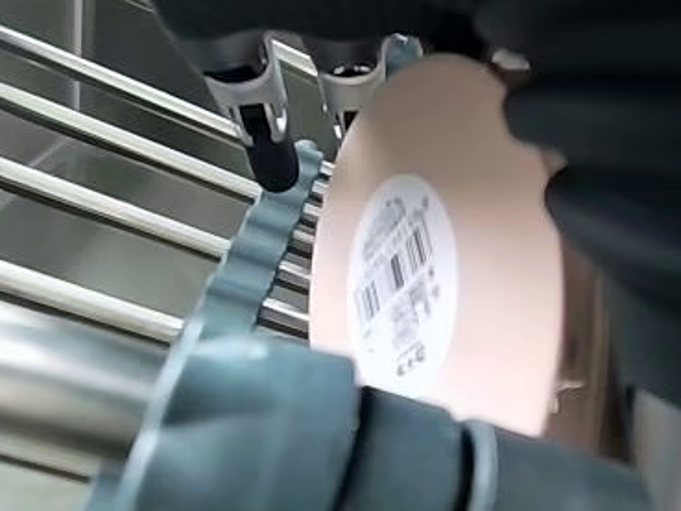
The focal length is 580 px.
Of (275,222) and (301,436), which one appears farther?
(275,222)

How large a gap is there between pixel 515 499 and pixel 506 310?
0.043m

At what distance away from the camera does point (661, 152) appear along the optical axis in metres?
0.045

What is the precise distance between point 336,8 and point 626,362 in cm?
5.7

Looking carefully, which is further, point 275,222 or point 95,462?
point 275,222

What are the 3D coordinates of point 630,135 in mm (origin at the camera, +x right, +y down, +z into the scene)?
(24, -10, 47)

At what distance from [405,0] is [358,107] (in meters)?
0.092

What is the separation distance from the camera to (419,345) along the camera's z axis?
0.366ft

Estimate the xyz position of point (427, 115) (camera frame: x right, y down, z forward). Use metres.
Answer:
(0.017, -0.027, 0.115)

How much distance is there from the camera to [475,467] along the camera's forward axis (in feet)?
0.133

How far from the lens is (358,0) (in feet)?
0.251

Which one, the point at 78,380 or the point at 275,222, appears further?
the point at 275,222

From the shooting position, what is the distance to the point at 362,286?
0.456 ft

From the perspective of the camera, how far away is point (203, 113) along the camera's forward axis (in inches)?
8.86

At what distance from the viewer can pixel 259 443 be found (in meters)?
0.039

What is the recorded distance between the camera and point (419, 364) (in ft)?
0.362

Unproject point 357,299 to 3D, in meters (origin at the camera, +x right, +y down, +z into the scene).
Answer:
(0.004, 0.011, 0.141)

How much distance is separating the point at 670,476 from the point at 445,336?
50mm

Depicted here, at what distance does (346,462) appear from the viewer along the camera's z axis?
0.129 ft

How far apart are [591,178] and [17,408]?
0.160 ft
